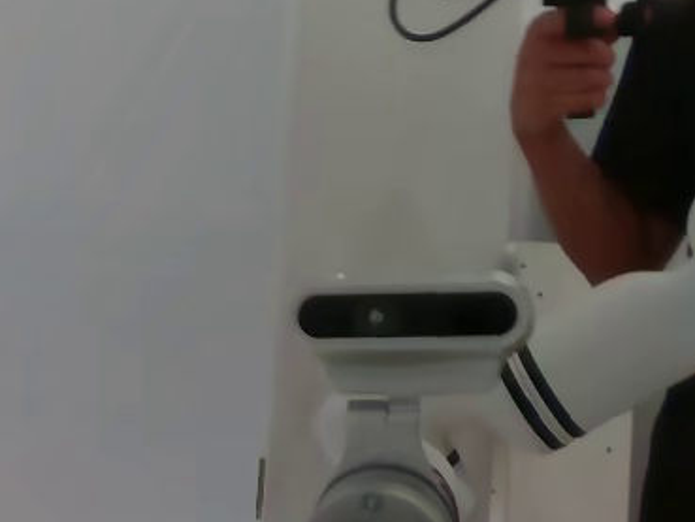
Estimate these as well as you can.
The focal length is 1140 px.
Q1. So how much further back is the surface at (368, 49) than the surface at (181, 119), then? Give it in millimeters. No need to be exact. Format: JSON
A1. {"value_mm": 708}

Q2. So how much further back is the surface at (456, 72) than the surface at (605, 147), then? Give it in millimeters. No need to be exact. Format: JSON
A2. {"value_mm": 483}

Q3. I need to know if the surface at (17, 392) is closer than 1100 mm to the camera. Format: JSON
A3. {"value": true}

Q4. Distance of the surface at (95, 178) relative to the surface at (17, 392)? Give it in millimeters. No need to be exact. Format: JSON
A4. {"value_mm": 154}

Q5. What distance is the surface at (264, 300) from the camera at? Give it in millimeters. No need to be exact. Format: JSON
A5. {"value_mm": 775}

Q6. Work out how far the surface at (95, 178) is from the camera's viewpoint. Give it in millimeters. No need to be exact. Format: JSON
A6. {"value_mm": 768}

